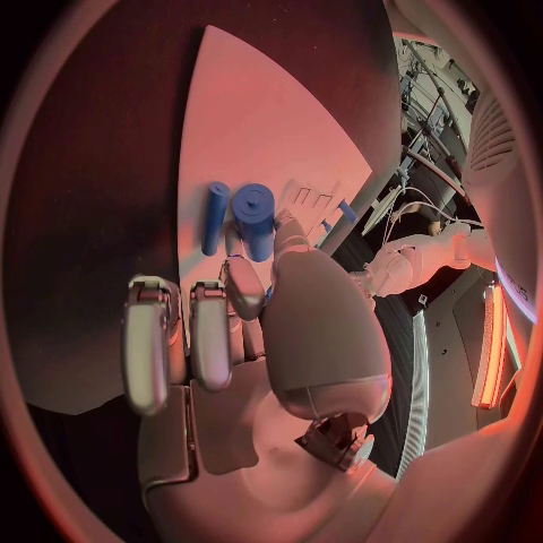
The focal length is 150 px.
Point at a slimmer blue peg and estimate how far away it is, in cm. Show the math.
Location: (215, 216)
Opposite edges: (208, 255), (220, 183)
Size in pixels = sqrt((220 - 208)^2 + (255 - 183)^2) = 73 px
Real size ≈ 4.8 cm
Distance = focal length * real size / size in pixels = 150 * 4.8 / 73 = 9.9 cm
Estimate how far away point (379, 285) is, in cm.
31.1
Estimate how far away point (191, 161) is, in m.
0.074
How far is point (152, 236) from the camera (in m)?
0.091
